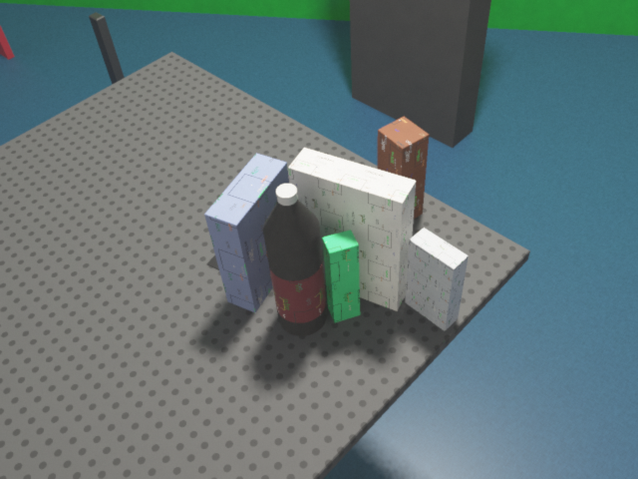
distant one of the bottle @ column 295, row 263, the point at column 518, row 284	The point at column 518, row 284.
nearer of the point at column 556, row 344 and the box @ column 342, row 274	The box @ column 342, row 274.
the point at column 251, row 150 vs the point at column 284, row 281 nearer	The point at column 284, row 281.
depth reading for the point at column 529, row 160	9.1 feet.
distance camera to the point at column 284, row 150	4.9 feet.
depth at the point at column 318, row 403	3.5 feet.
